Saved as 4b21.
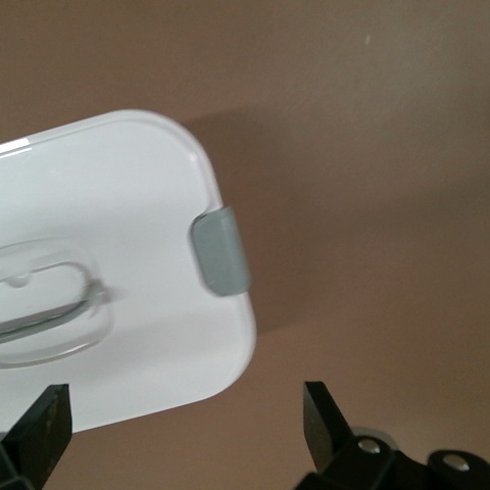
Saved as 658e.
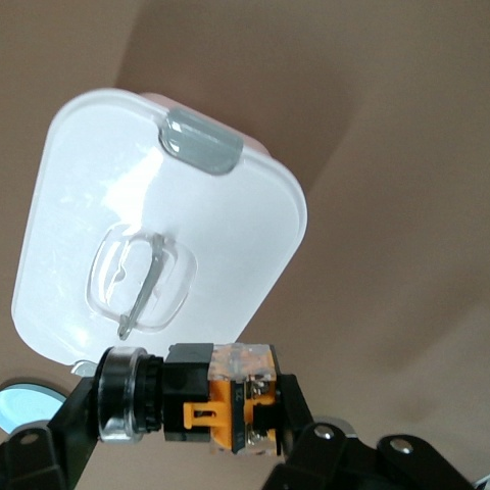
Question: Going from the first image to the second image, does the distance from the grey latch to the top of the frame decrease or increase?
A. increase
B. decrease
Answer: B

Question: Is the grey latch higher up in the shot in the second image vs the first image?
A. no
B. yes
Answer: B

